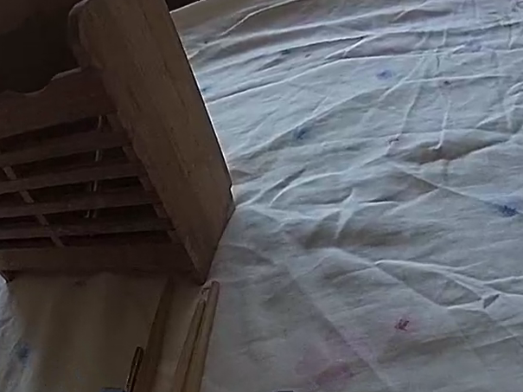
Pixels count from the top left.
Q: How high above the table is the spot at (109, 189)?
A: Its height is 2.2 inches.
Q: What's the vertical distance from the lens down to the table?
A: The camera is at 6.7 inches.
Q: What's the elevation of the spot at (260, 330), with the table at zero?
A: It's 0.0 inches up.
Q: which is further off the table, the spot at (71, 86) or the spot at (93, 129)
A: The spot at (71, 86) is higher.
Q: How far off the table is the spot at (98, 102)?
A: Its height is 3.9 inches.
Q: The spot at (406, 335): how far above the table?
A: It's 0.0 inches up.
